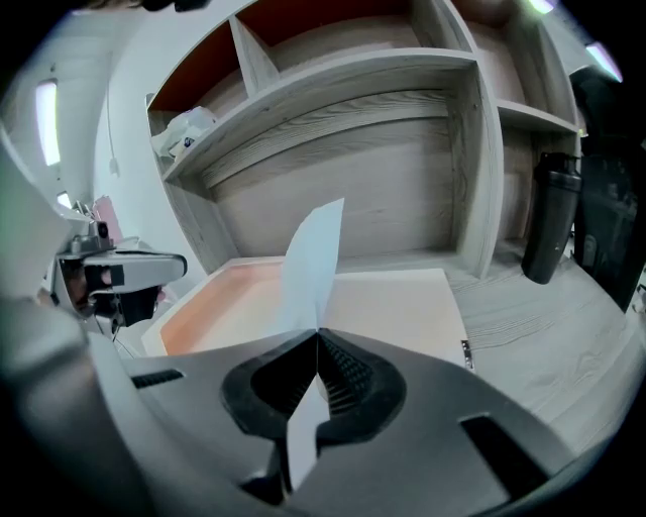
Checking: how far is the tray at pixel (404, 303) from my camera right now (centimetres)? 21.3 cm.
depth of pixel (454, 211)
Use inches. 10.0 in.
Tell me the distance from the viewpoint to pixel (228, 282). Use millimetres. 372 mm.
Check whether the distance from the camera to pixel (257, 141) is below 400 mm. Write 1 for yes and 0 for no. 1
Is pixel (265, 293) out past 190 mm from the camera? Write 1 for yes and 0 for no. 1
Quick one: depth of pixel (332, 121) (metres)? 0.230 m.
